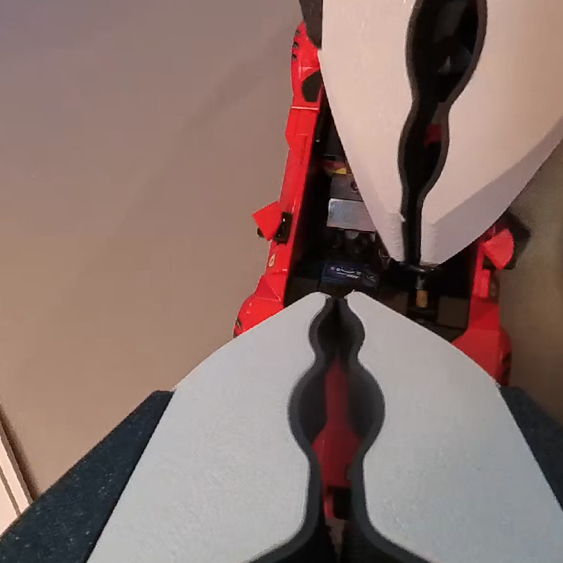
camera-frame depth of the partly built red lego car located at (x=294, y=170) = 158 millimetres
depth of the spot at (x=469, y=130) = 120 millimetres
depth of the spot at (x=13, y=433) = 176 millimetres
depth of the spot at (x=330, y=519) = 143 millimetres
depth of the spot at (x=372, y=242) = 156 millimetres
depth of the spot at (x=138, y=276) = 186 millimetres
